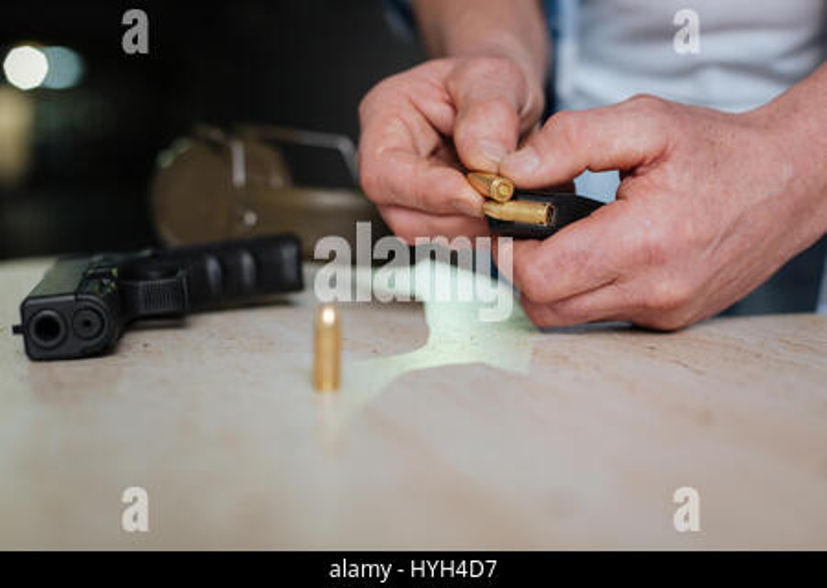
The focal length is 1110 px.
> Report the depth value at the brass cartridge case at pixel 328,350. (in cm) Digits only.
38.1
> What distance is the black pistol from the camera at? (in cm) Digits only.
46.2
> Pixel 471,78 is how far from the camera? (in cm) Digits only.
50.3
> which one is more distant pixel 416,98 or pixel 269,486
pixel 416,98
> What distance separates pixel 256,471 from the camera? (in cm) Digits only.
32.7
